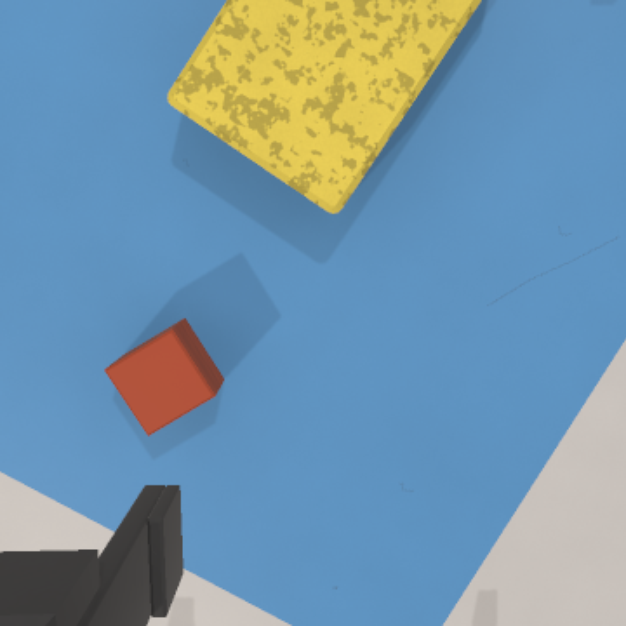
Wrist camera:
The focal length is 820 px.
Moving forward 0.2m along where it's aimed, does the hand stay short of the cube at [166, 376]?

no

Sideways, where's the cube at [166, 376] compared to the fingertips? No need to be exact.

0.07m to the left

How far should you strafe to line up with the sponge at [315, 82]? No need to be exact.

0.02m to the left

